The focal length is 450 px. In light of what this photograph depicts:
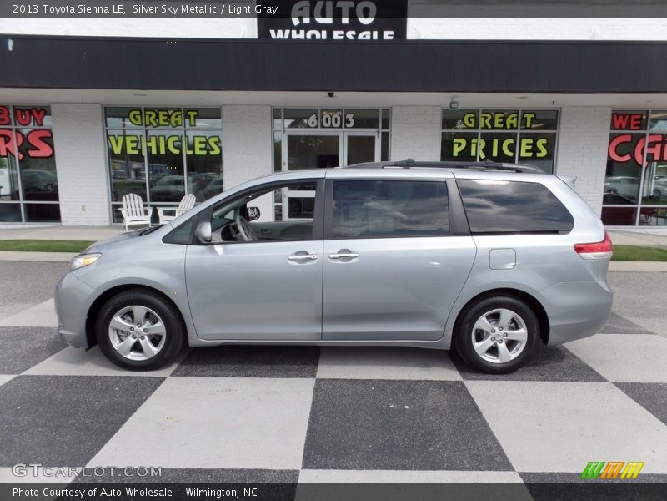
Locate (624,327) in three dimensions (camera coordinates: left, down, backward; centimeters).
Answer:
(-348, 92, -538)

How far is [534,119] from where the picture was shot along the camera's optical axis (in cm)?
1251

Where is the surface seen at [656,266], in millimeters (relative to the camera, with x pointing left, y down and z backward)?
(-6042, 304, -8406)

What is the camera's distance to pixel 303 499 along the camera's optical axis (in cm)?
248

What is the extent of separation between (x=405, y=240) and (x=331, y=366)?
1.37 metres

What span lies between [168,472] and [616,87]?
11.1m

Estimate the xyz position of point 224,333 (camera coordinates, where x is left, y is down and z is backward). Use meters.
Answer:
(0.96, 0.73, -3.98)

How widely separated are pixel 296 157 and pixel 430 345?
30.9 feet

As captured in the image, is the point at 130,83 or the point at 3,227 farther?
the point at 3,227

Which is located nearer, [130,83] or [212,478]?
[212,478]

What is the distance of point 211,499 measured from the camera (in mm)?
2510

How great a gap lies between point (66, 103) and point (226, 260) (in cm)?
1132

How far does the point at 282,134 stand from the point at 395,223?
9.18 metres

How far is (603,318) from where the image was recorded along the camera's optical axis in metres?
3.98

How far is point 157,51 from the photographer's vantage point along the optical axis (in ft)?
31.9

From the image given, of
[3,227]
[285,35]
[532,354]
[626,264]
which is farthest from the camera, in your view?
[3,227]

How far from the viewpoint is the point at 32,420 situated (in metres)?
3.24

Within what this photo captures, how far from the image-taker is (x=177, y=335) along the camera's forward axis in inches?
156

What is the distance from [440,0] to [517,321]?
1081cm

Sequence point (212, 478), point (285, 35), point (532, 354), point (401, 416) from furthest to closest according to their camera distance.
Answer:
point (285, 35)
point (532, 354)
point (401, 416)
point (212, 478)

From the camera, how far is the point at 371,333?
3.97m

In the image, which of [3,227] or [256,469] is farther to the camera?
[3,227]

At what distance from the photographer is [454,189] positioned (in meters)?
4.03
